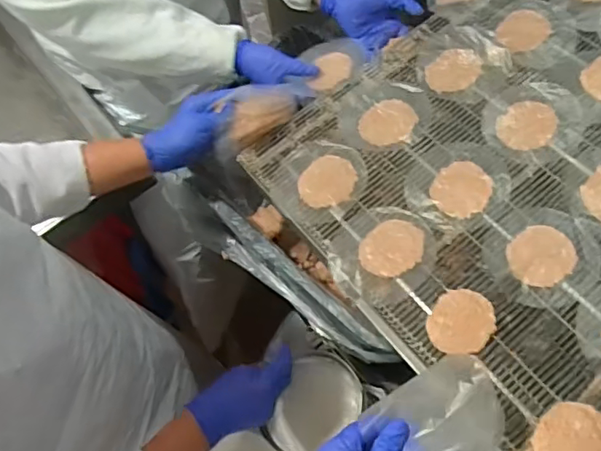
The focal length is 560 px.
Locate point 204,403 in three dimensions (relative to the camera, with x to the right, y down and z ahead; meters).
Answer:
(-0.113, 0.213, 0.689)

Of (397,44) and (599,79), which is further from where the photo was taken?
(397,44)

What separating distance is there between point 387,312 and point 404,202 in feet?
0.46

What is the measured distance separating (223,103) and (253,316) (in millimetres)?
653

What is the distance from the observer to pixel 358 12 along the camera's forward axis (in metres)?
0.85

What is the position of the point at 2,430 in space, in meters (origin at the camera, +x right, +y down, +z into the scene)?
(-0.264, 0.183, 0.529)

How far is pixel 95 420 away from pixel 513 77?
0.67 metres

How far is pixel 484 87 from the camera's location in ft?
2.39

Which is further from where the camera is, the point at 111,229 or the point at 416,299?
the point at 111,229

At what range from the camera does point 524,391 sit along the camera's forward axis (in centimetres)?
55.7

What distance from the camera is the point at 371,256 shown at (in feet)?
2.13

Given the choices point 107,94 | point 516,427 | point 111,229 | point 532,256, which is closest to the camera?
point 516,427

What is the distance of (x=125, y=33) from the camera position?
795 millimetres

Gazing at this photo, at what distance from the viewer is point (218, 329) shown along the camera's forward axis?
1291 millimetres

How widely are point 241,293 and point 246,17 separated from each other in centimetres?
92.6

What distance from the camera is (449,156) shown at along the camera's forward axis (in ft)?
2.28

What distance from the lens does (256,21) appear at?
1.78 m

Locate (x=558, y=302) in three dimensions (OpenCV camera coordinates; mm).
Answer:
(273, 81, 578)

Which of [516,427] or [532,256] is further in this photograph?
[532,256]

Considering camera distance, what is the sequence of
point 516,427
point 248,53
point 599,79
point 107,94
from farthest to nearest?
point 107,94 → point 248,53 → point 599,79 → point 516,427

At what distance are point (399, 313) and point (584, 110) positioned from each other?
1.151 ft

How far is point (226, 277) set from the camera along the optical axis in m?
1.26

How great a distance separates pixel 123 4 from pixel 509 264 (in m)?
0.61
